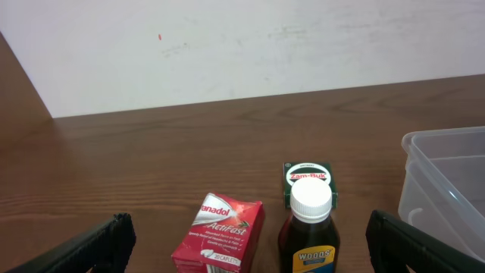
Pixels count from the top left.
If I'm the end effector, what's the offset to the red Panadol box at (216,249) from my fingertips, in metres?
left 0.026 m, down 0.128 m, forward 0.092 m
Q: how far are the fingertips from the green Zam-Buk box at (297,171), in metres?
0.244 m
need to line the fingers up with the white cap, which way, left or right?
right
Tell me how much farther the gripper must advance to line up with the white cap. Give it in metres.
0.069 m
